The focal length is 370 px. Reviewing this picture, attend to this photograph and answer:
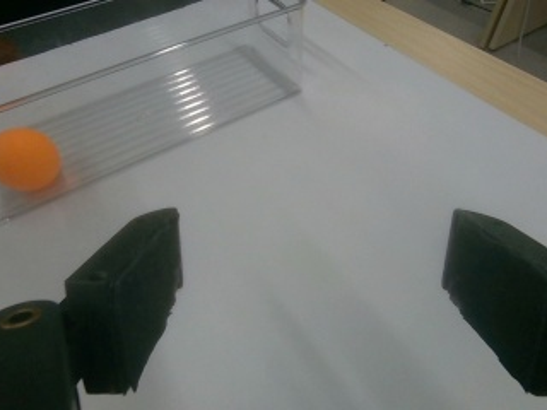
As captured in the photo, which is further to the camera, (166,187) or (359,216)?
(166,187)

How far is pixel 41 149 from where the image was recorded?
9.40 inches

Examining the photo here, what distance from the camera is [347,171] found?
0.836ft

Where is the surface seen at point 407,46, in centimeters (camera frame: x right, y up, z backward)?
(13.8, 16.3, -37.9)

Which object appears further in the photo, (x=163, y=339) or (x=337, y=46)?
(x=337, y=46)

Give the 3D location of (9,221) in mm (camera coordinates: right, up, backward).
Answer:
(-172, -11, -243)

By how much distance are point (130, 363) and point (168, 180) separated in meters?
0.200

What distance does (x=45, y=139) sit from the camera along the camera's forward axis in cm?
24.2

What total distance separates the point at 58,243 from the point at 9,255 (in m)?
0.029

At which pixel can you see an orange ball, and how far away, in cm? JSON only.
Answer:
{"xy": [23, 159], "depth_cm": 23.4}

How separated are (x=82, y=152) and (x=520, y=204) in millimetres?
304

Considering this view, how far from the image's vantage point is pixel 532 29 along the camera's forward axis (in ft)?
5.147

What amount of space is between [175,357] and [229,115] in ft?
0.602

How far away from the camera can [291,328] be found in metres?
0.191

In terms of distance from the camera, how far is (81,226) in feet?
0.779

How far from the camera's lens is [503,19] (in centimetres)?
141.6

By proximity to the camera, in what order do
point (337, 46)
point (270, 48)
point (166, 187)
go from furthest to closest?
point (337, 46), point (270, 48), point (166, 187)

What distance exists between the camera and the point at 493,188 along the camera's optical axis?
240 mm
